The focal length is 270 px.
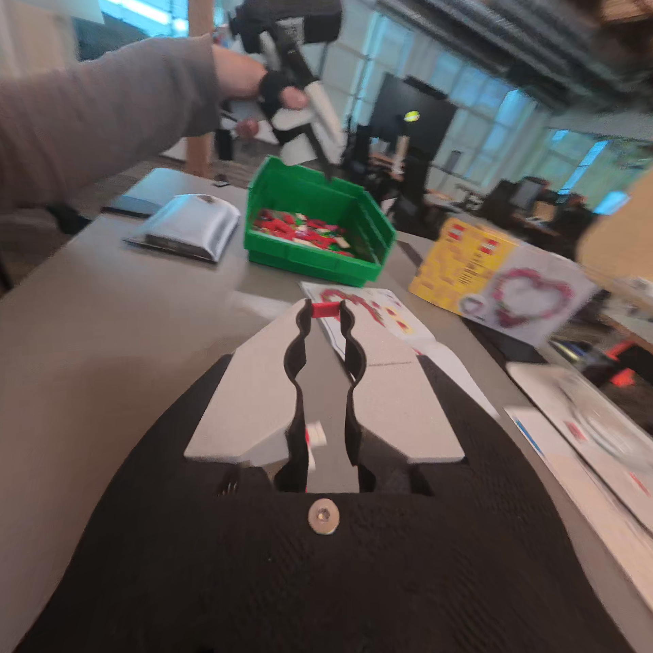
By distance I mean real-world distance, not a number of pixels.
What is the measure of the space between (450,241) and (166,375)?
430mm

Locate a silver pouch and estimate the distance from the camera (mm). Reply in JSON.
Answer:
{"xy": [190, 226], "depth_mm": 402}

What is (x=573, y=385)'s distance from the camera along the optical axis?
407mm

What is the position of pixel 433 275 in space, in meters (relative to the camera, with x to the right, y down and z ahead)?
(0.184, -0.087, 0.472)

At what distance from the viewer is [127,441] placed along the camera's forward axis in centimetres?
18.2

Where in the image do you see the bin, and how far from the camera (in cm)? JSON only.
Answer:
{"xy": [318, 254], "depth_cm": 39.2}

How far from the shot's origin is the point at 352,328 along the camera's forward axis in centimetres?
11.0

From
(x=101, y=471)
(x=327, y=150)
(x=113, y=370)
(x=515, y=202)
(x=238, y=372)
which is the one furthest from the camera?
(x=515, y=202)

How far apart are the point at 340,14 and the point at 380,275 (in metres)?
0.343

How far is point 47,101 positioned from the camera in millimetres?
248

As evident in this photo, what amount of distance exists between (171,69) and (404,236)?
0.642 m

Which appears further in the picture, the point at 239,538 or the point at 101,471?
the point at 101,471

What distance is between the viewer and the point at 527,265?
42.1 cm

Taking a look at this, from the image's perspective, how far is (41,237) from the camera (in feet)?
4.865

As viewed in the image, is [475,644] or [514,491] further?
[514,491]

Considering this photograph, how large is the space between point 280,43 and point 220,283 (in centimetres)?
25.8

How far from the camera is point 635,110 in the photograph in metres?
4.873

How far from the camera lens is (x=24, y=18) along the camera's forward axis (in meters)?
2.139

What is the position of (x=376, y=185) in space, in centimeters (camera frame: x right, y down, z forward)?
(63.0, -178.6, 346.2)
